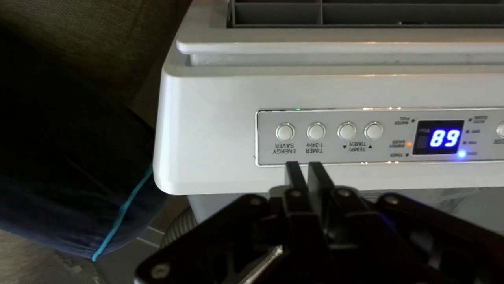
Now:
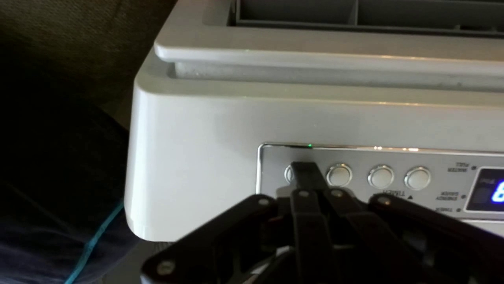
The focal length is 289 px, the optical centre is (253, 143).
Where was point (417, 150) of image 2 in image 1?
[371, 109]
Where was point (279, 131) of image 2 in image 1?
[270, 100]
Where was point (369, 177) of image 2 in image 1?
[338, 132]
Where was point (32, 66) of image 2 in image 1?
[69, 70]
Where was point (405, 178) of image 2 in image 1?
[364, 131]
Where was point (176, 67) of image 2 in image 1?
[192, 59]
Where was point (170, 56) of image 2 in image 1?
[188, 49]
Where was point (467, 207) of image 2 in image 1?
[413, 152]
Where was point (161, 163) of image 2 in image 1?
[183, 129]
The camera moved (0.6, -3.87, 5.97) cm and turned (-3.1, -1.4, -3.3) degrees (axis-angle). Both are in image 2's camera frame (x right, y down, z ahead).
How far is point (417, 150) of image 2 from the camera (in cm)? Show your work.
Same point in image 1: (371, 109)
Lens distortion: small
With the camera's turn undone = (371, 109) rotated by (3.1, 1.4, 3.3) degrees = (382, 100)
Disparity in y = 100 - 150 = -50 px
Pixels from centre = 100 - 143 = -43 px
Depth = (focal length * move down - pixels from centre * move ahead) / disparity = (289 * (-3.87) - (-43) * 5.97) / (-50) = (-1118.43 - (-256.71)) / (-50) = -861.72 / (-50) = 17.2 cm
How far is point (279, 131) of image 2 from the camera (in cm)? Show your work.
Same point in image 1: (270, 100)
Lens distortion: small
With the camera's turn undone = (270, 100) rotated by (3.1, 1.4, 3.3) degrees = (280, 85)
Disparity in y = 85 - 131 = -46 px
Pixels from centre = 85 - 143 = -58 px
Depth = (focal length * move down - pixels from centre * move ahead) / disparity = (289 * (-3.87) - (-58) * 5.97) / (-46) = (-1118.43 - (-346.26)) / (-46) = -772.17 / (-46) = 16.8 cm
